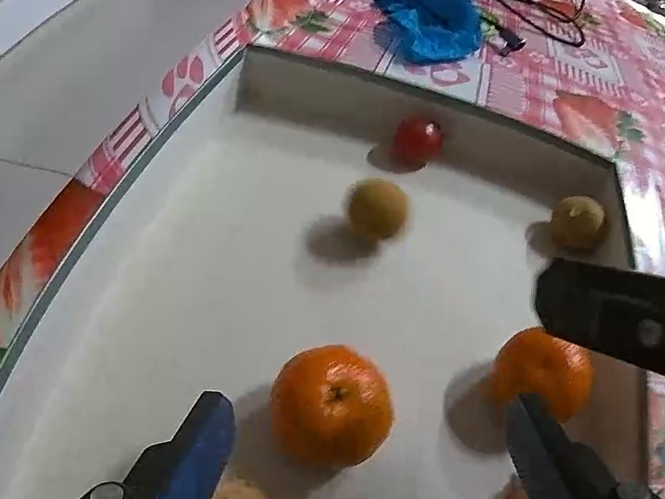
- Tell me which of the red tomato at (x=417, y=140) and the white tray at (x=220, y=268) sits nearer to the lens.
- Looks like the white tray.
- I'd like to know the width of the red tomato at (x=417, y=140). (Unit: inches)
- I'd put it at 1in.
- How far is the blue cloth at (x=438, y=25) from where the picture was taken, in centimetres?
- The blue cloth at (x=438, y=25) sits about 33cm away.
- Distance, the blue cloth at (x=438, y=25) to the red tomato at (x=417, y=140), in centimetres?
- Approximately 17cm.
